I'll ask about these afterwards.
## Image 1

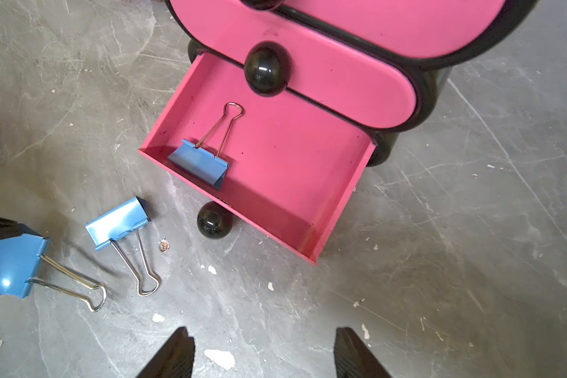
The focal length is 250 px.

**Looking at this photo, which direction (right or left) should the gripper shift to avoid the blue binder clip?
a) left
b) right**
b) right

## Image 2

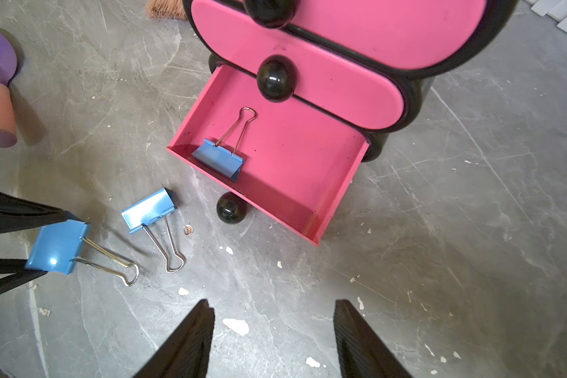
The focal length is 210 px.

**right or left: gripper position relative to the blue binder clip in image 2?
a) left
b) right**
b) right

